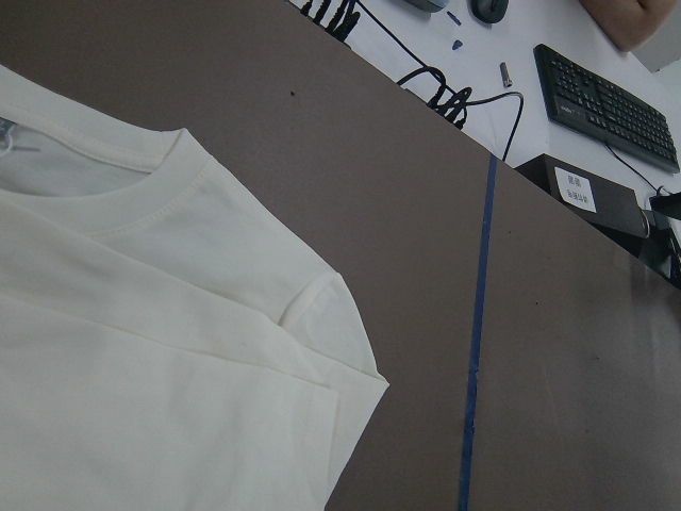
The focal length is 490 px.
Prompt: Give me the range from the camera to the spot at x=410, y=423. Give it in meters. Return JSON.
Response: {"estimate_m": 0.348}

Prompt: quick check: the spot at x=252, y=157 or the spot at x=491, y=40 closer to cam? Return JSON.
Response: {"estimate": "spot at x=252, y=157"}

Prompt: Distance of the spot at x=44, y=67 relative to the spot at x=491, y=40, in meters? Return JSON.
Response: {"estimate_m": 0.670}

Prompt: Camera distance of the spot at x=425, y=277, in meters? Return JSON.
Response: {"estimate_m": 0.398}

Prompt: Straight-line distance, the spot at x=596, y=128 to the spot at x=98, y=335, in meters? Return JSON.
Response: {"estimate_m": 0.856}

